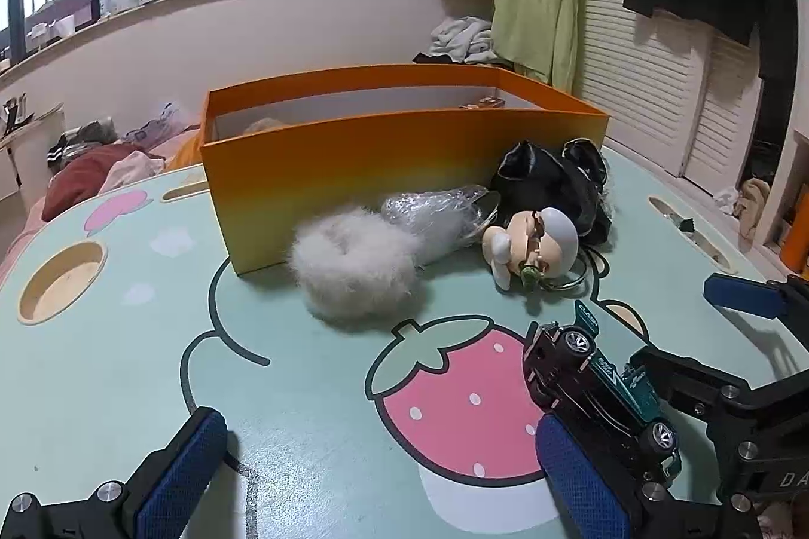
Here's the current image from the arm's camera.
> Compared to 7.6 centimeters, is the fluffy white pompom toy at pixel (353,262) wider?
no
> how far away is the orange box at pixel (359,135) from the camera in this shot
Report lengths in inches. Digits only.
5.3
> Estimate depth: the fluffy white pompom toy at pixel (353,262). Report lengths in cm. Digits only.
13.4
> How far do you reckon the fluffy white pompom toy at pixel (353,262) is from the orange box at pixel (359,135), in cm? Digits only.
5.2
